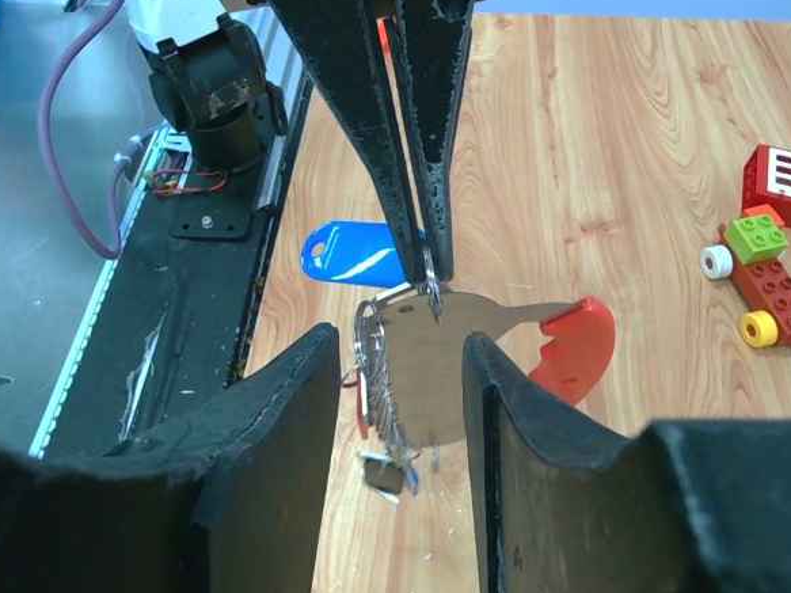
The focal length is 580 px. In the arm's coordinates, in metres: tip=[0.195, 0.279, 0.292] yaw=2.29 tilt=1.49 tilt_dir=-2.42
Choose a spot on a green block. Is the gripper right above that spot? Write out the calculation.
Green block: pixel (753, 238)
Going straight down, the gripper lands at: (400, 414)
Gap right in the picture ≈ 0.270 m
Gap up in the picture ≈ 0.209 m
Picture right, in the arm's axes = (cos(yaw), sin(yaw)) = (cos(2.29), sin(2.29)) = (-0.659, 0.752)
Picture up, in the arm's axes = (-sin(yaw), cos(yaw)) = (-0.752, -0.659)
Move = gap right × picture right + gap up × picture up = 0.270 × (-0.659, 0.752) + 0.209 × (-0.752, -0.659) = (-0.335, 0.065) m
Goal = tip + move = (0.195, 0.279) + (-0.335, 0.065) = (-0.140, 0.344) m
Length of the move = √((-0.335)² + 0.065²) = 0.341 m
Lined up (within 0.02 m)? 0.341 ≥ 0.02, so no
